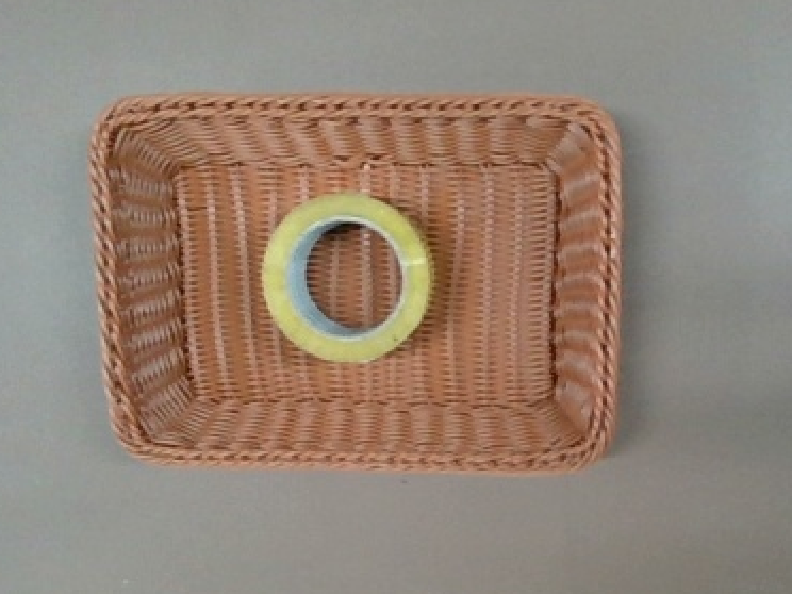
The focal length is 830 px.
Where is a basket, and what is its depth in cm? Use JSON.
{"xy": [356, 103], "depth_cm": 52.9}
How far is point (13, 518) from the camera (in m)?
0.641
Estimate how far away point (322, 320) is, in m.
0.585
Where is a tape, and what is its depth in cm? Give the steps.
Pixel: (284, 279)
Edge pixels: (262, 278), (433, 278)
Span in pixels = 433 - 262 = 171 px
Physical span ≈ 11.5 cm
Depth = focal length × physical span / span in pixels = 830 × 11.5 / 171 = 55.8 cm
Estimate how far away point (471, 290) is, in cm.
60.0
